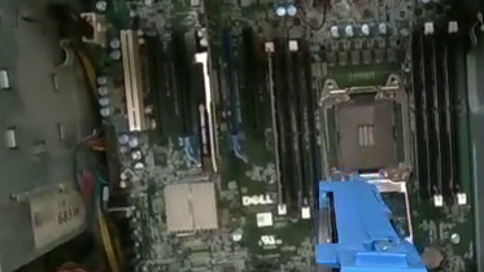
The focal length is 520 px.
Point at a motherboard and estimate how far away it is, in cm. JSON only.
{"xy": [248, 91], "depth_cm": 44.8}
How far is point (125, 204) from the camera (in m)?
0.456
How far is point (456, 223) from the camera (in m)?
0.465
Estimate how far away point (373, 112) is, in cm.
45.1
